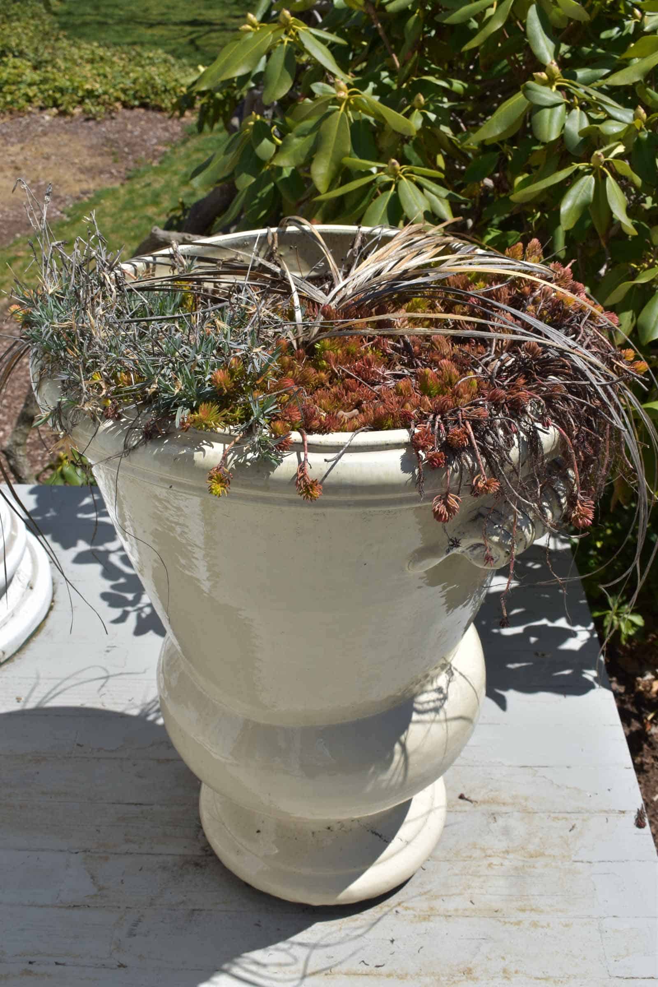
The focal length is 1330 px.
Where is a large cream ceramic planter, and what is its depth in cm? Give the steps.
Pixel: (311, 642)
Endpoints: (217, 242), (375, 893)
Size in the image = sqrt((375 - 217)^2 + (893 - 242)^2) = 670 px
True size ≈ 61.3 cm
Depth = focal length * true size / size in the image = 1330 * 61.3 / 670 = 121.7 cm
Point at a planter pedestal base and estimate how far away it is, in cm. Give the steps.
Pixel: (325, 847)
Endpoints: (213, 849), (434, 845)
Size in the image = sqrt((434 - 213)^2 + (849 - 845)^2) = 221 px
True size ≈ 23.3 cm
Depth = focal length * true size / size in the image = 1330 * 23.3 / 221 = 140.2 cm
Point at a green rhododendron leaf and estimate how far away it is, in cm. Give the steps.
Pixel: (330, 149)
Endpoints: (320, 191), (341, 111)
Size in the image = sqrt((341 - 320)^2 + (191 - 111)^2) = 83 px
True size ≈ 9.3 cm
Depth = focal length * true size / size in the image = 1330 * 9.3 / 83 = 149.0 cm
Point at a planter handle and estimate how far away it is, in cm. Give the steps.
Pixel: (499, 530)
Endpoints: (411, 571), (568, 499)
Size in the image = sqrt((568 - 411)^2 + (571 - 499)^2) = 173 px
True size ≈ 14.8 cm
Depth = focal length * true size / size in the image = 1330 * 14.8 / 173 = 113.8 cm
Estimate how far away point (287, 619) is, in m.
1.155
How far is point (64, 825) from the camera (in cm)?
146.9
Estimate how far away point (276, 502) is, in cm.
106.6
